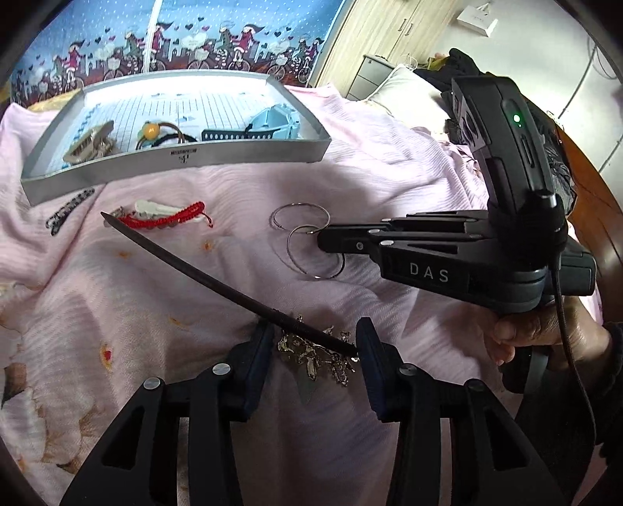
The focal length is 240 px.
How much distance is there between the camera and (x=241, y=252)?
0.470 feet

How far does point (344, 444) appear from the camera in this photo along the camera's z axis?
90 millimetres

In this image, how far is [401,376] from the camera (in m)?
0.071

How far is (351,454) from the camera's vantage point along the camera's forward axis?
0.088m

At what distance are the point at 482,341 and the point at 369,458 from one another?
14.4 centimetres

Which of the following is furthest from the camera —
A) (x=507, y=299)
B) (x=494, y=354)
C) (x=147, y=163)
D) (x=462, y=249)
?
(x=147, y=163)

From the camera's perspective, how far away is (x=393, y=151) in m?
0.345

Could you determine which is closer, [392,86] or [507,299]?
[507,299]

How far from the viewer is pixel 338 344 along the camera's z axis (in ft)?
0.371

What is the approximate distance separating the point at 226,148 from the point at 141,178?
84 mm

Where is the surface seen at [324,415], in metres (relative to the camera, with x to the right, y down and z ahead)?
(0.005, 0.073, 0.097)

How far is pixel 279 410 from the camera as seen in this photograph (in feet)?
0.307

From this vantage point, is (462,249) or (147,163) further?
(147,163)

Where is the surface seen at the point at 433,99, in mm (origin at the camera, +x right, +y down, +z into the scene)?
(460, -622, 665)

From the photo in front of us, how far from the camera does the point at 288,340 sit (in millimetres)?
112

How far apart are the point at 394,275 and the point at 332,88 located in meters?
0.470

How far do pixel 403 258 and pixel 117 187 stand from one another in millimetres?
227
